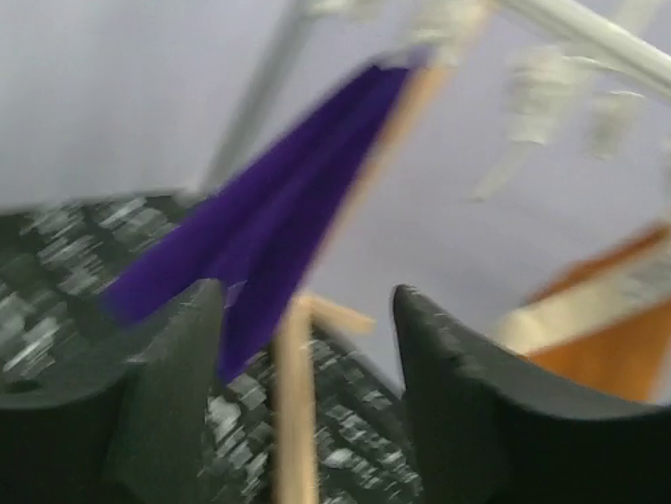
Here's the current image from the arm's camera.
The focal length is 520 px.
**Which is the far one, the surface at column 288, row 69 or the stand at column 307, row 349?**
The surface at column 288, row 69.

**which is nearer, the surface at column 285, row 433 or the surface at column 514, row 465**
The surface at column 514, row 465.

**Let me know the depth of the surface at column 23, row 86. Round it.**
Around 52 cm.

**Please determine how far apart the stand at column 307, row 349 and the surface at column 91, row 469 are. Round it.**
Around 60 cm.

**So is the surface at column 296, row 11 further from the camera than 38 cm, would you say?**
Yes.

